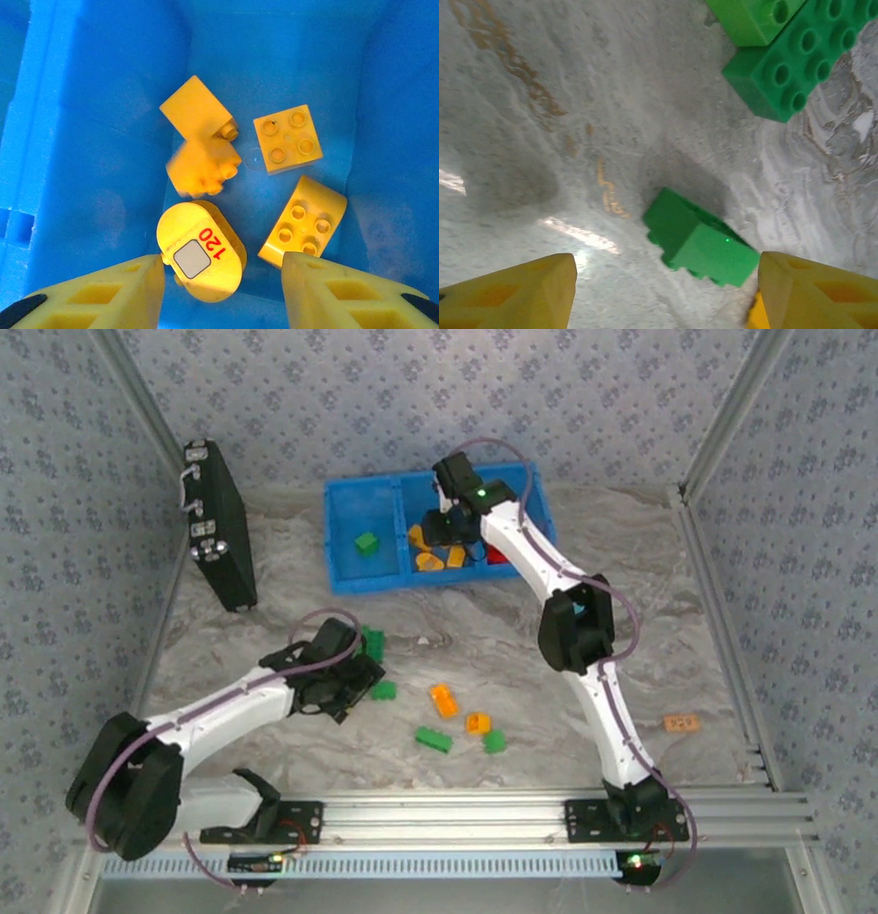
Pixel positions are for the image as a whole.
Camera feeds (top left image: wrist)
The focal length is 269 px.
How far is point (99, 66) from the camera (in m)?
0.114
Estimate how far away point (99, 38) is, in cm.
11.1
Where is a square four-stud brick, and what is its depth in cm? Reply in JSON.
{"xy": [287, 138], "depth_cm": 15.1}
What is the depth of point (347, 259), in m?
0.162
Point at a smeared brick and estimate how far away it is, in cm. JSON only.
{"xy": [203, 165], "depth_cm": 15.1}
